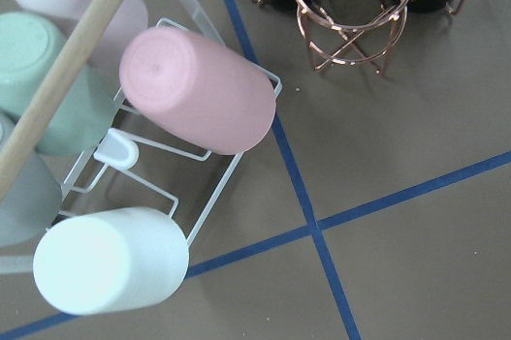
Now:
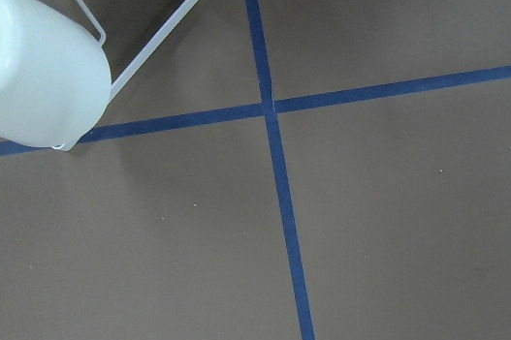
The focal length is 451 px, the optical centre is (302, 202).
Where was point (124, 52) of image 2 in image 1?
[193, 206]
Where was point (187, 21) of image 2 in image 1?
[237, 172]
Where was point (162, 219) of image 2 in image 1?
[243, 336]
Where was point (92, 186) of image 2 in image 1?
[185, 318]
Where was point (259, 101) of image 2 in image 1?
[305, 223]
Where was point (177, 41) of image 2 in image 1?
[232, 189]
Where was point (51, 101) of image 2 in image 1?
[151, 285]
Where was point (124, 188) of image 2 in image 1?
[210, 315]
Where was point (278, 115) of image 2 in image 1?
[323, 232]
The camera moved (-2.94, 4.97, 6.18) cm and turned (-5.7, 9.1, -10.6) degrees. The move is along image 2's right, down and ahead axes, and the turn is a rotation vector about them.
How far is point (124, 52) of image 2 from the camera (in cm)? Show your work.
Same point in image 1: (193, 206)
Lens distortion: small
With the camera's turn undone = (193, 206) rotated by (5.7, -9.1, 10.6) degrees = (118, 132)
Parallax in y = 132 − 52 = 80 px
Pixels from centre = 132 − 202 = -70 px
Depth = (focal length × move down − pixels from centre × move ahead) / parallax = (451 × 4.97 − (-70) × 6.18) / 80 = (2241.47 − (-432.6)) / 80 = 2674.07 / 80 = 33.4 cm
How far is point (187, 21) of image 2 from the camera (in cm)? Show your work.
Same point in image 1: (237, 172)
Lens distortion: small
With the camera's turn undone = (237, 172) rotated by (5.7, -9.1, 10.6) degrees = (172, 106)
Parallax in y = 106 − 21 = 85 px
Pixels from centre = 106 − 202 = -96 px
Depth = (focal length × move down − pixels from centre × move ahead) / parallax = (451 × 4.97 − (-96) × 6.18) / 85 = (2241.47 − (-593.28)) / 85 = 2834.75 / 85 = 33.4 cm
